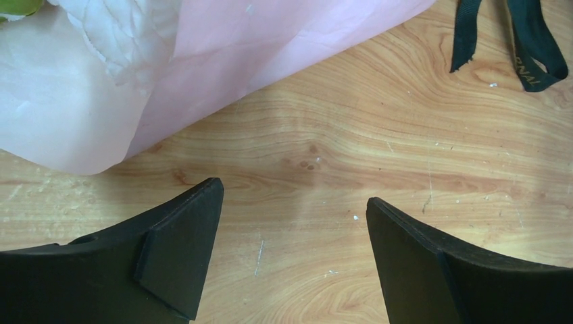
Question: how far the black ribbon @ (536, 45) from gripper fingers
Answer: 251 mm

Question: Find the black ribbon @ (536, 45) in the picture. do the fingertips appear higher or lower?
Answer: lower

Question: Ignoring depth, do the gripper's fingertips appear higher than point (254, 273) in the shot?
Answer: yes

